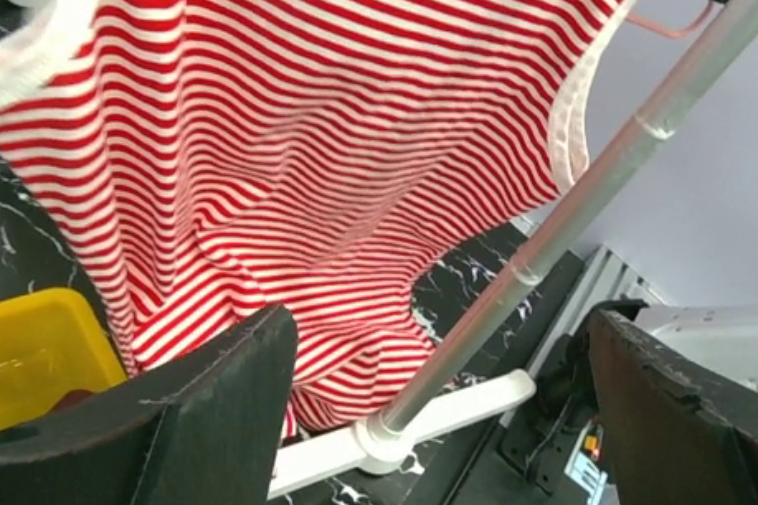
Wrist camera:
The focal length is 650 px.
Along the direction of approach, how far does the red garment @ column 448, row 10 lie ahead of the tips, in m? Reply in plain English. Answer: About 0.212 metres along the axis.
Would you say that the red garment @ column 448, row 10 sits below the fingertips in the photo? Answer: No.
